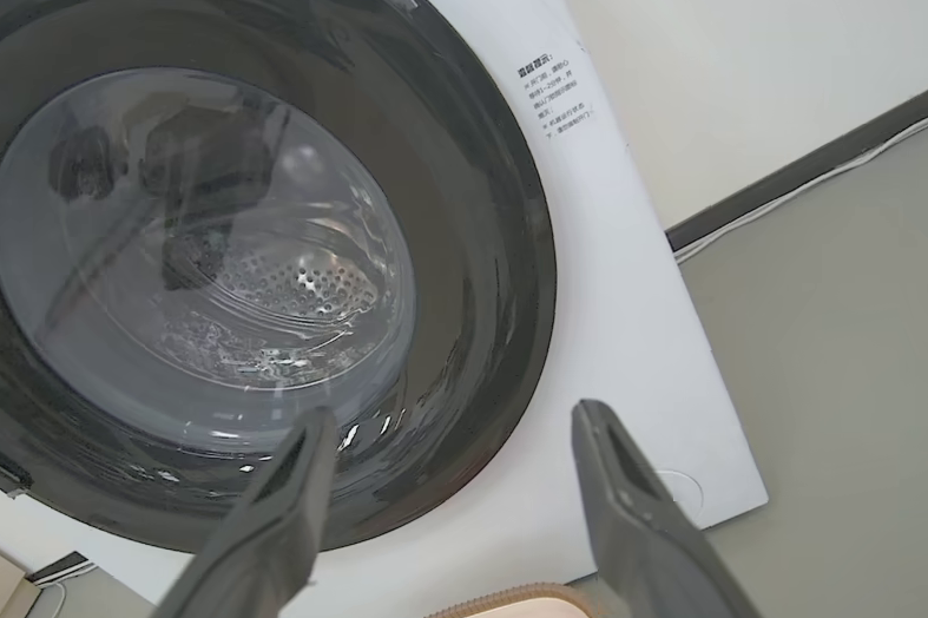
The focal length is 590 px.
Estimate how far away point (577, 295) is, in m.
0.41
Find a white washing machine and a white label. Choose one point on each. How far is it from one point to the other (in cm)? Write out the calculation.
White washing machine: pixel (166, 172), depth ~ 40.0 cm
White label: pixel (548, 78), depth ~ 33.4 cm
Gap across the image ~ 25.5 cm
Depth gap = 40.0 - 33.4 = 6.6 cm
Distance = sqrt(gap across the image**2 + depth gap**2) = sqrt(25.5**2 + 6.6**2) = 26.3 cm
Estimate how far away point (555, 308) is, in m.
0.39
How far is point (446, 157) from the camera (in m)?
0.34
